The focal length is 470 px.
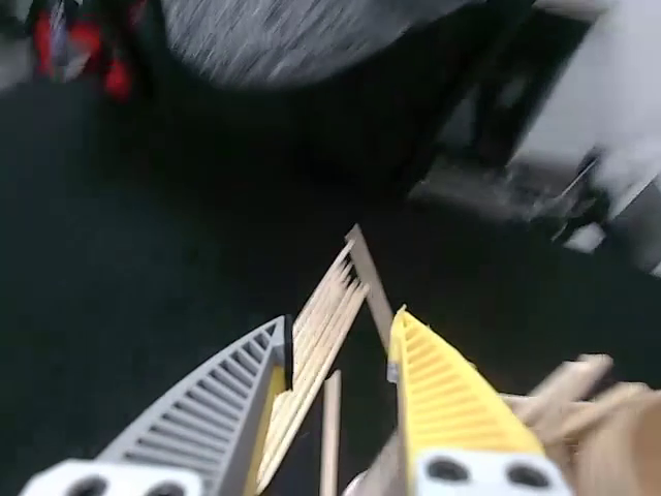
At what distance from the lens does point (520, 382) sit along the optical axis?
369 millimetres

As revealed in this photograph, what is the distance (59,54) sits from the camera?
512mm

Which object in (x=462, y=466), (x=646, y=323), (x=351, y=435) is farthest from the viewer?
(x=646, y=323)

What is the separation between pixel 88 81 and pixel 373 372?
41.5 centimetres

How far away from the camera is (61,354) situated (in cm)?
33.1

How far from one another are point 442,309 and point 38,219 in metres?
0.346

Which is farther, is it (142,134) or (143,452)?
(142,134)

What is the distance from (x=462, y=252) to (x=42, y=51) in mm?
491

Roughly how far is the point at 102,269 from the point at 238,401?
322mm

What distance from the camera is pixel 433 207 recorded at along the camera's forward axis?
1.527 ft

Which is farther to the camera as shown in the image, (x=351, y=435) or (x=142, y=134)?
(x=142, y=134)

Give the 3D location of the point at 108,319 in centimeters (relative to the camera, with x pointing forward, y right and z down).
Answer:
(35.1, -15.6, 5.8)

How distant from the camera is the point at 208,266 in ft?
1.280

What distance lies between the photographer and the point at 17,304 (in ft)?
1.140

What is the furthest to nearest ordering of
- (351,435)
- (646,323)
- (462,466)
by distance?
(646,323)
(351,435)
(462,466)

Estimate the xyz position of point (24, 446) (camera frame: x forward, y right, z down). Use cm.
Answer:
(29.5, -18.6, 12.9)

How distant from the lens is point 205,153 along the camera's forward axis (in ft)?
1.516

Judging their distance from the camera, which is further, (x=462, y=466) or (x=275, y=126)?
(x=275, y=126)

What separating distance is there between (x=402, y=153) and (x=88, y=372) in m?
0.358

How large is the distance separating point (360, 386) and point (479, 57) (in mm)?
343

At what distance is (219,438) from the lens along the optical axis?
0.272 ft

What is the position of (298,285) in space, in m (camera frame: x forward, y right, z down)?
(0.392, -0.017, 0.036)

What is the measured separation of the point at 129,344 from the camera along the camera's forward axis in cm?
34.2
